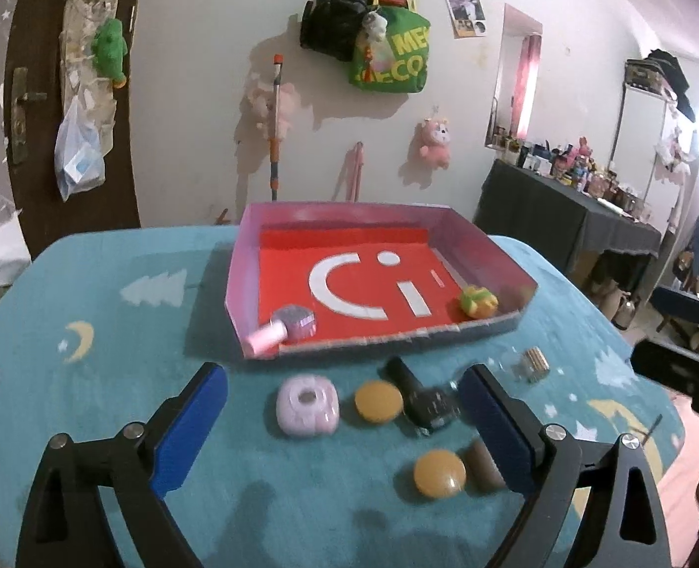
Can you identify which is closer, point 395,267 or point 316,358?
point 316,358

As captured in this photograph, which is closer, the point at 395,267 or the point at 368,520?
the point at 368,520

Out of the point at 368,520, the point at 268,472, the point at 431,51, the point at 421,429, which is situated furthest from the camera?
the point at 431,51

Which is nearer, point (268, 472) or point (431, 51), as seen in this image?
point (268, 472)

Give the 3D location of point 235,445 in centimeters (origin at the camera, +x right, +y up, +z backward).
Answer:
(-8.2, -11.8, -18.8)

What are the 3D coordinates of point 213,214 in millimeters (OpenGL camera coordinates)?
(-644, 332, -1324)

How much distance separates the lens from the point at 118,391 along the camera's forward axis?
197 mm

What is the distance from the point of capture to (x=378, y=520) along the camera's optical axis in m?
0.155

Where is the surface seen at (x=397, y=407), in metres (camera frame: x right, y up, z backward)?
(0.037, -0.094, -0.218)

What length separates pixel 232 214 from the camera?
1.348 metres

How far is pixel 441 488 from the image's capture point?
163 mm

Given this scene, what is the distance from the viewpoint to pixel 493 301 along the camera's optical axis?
31.6 cm

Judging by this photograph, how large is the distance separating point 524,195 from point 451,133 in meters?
0.468

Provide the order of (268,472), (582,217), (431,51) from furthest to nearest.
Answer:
1. (431,51)
2. (582,217)
3. (268,472)

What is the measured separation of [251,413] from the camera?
8.41 inches

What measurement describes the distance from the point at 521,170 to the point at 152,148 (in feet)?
5.765

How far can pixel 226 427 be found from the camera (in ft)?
0.653

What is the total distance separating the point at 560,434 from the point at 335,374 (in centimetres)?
21.0

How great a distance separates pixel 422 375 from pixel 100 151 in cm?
103.5

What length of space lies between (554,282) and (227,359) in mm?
514

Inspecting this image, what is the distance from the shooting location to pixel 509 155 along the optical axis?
1386 mm

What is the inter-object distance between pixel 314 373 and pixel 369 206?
0.859 ft

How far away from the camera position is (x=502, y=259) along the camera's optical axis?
352 millimetres
